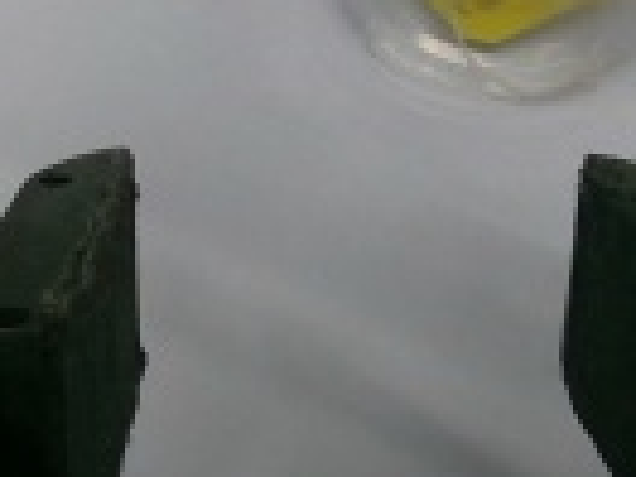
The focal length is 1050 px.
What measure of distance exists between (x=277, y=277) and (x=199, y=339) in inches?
0.51

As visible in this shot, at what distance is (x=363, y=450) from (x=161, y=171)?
4.8cm

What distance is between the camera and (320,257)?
0.445 ft

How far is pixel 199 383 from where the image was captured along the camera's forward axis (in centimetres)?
12.5

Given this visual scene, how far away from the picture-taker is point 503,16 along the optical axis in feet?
0.524

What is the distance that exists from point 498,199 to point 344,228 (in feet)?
0.070

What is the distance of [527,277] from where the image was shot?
5.31 inches

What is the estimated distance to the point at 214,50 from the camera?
6.15 inches

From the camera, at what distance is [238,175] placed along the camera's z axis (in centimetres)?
14.3

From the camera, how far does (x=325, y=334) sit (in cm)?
12.9

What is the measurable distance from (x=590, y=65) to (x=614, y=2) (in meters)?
0.013

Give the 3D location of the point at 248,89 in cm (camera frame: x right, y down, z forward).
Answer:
(-1.0, -2.2, 15.2)

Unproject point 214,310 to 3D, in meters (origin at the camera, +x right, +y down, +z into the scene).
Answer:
(-0.013, 0.009, 0.131)

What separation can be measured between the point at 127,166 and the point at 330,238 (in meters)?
0.046

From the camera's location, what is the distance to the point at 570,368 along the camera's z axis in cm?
10.0

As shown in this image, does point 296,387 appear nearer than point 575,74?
Yes

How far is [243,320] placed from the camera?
13.0cm

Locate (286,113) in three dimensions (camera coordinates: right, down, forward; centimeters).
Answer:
(-0.5, -1.8, 15.0)

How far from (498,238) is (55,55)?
0.071m
